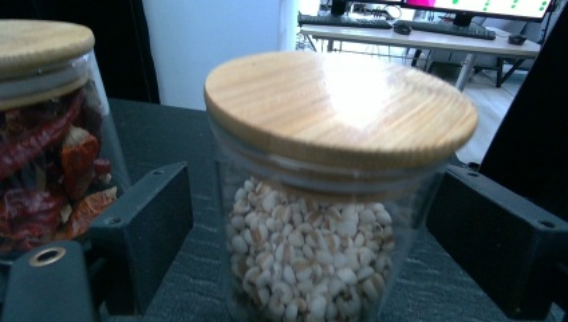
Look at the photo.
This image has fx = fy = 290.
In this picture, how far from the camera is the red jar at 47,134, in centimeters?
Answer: 10.7 cm.
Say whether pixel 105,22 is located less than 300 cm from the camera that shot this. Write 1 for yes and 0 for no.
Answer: 1
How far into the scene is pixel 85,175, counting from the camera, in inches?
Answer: The camera is 5.1 in from pixel 85,175.
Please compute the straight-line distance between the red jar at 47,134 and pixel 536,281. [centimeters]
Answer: Roughly 15.5 cm in a straight line.
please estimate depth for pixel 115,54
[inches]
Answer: Maybe 49.1 in.
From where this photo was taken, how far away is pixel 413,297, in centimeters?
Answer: Close to 17.0 cm.
